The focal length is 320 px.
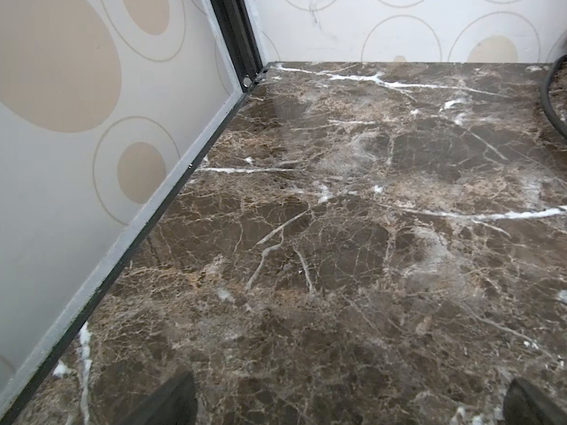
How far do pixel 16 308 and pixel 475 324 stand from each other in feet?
1.041

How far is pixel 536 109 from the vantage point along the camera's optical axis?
25.3cm

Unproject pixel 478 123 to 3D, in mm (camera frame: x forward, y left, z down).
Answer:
(262, -179, -77)

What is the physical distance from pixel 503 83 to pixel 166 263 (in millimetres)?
348

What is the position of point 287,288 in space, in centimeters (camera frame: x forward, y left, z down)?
(20.9, -0.5, 4.6)

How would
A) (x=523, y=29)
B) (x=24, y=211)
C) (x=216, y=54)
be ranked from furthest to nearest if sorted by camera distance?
(x=216, y=54)
(x=523, y=29)
(x=24, y=211)

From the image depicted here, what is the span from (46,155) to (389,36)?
0.362m

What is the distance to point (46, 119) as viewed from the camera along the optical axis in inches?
11.00

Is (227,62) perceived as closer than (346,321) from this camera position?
No

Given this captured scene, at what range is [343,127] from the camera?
305 mm

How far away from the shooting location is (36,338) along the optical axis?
0.286 metres

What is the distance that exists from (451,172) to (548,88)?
0.431ft

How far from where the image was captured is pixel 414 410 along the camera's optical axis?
0.144 metres

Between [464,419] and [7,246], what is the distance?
31.1cm

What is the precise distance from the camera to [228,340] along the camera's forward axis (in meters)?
0.198

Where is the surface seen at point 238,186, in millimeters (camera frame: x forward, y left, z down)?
(286, 35, -21)

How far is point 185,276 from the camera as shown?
9.39 inches

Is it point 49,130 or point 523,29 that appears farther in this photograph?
point 523,29

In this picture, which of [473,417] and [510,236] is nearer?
[473,417]

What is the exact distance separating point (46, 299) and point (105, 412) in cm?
13.5

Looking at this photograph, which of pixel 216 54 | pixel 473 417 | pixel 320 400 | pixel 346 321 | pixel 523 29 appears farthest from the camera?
pixel 216 54

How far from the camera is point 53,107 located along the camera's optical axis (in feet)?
0.931

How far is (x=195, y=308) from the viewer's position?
220mm
